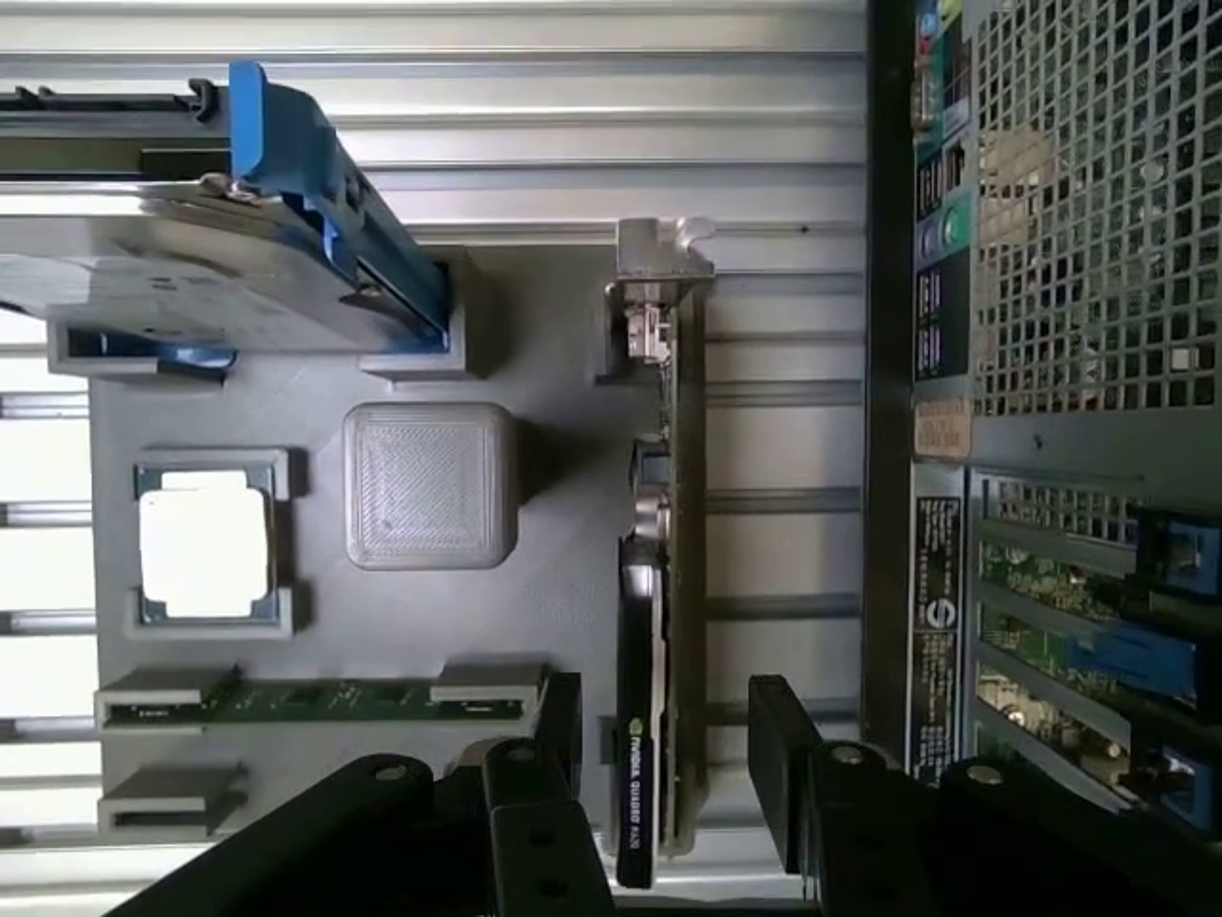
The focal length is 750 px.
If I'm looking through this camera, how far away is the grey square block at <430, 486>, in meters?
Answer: Approximately 0.127 m.
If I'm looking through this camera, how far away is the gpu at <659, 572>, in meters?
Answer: Approximately 0.195 m.
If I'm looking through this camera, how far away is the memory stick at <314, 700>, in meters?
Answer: Approximately 0.253 m.
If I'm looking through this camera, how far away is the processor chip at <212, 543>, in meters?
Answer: Approximately 0.249 m.
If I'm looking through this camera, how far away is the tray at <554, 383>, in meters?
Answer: Approximately 0.267 m.
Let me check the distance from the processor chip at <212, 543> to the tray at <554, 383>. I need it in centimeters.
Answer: 12.7 cm or so.
